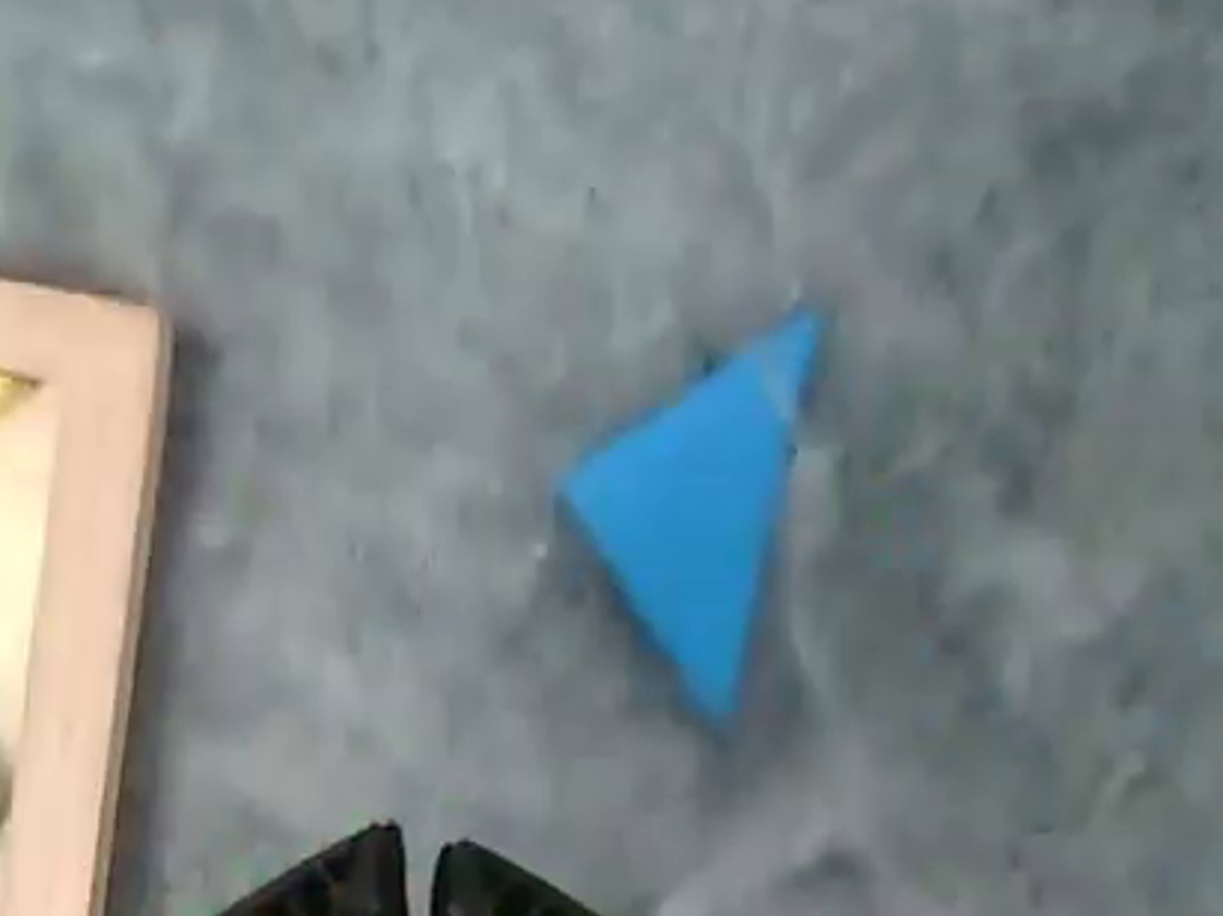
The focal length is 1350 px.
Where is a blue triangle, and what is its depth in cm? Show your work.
Pixel: (697, 507)
Edges: (567, 472), (775, 520)
Span in pixels = √((775 − 567)² + (520 − 472)²) = 213 px
True span ≈ 2.4 cm
Depth = focal length × true span / span in pixels = 1350 × 2.4 / 213 = 15.2 cm
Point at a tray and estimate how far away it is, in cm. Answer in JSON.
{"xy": [93, 634], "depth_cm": 15.6}
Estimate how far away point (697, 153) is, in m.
0.156
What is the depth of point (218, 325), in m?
0.157
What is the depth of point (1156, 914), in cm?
17.0
